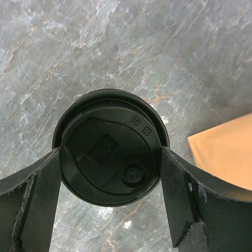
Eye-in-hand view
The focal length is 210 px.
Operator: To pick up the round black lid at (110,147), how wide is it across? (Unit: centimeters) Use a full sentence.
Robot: The true width of the round black lid at (110,147) is 7.7 cm.
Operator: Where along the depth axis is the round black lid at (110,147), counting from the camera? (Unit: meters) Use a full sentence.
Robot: The range from the camera to the round black lid at (110,147) is 0.142 m.
